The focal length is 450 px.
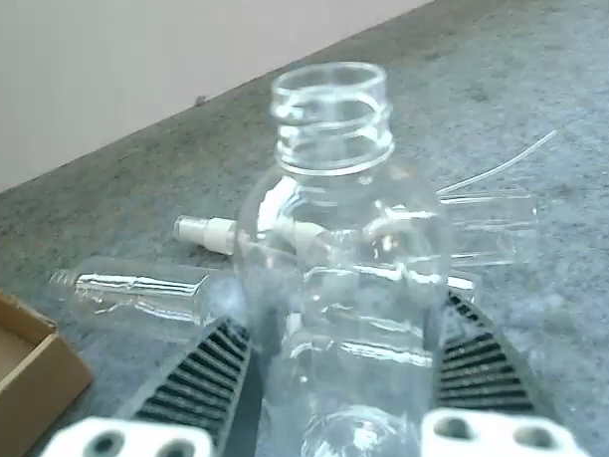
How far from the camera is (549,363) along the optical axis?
212 mm

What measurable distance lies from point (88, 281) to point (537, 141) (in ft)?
1.108

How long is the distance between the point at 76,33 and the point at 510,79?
390 millimetres

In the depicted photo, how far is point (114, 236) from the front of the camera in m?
0.334

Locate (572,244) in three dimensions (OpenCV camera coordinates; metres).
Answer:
(0.156, 0.009, 0.262)

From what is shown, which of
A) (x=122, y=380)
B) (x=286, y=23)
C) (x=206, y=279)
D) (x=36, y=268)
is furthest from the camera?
(x=286, y=23)

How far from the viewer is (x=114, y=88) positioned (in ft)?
1.397

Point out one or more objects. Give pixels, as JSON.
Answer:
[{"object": "clear bottle", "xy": [340, 292]}]

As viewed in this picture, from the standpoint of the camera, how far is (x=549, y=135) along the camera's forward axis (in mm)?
343

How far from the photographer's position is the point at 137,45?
0.422m

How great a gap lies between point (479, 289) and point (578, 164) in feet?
0.450

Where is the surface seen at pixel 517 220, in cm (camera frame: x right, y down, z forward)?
(13.4, -0.5, 28.2)

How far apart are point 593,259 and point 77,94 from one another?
1.389 feet

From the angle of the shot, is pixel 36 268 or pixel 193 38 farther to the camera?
pixel 193 38

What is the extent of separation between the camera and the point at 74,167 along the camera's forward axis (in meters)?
0.420

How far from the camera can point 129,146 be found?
1.417ft

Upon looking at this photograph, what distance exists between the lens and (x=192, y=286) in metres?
0.284

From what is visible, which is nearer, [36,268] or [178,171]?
[36,268]
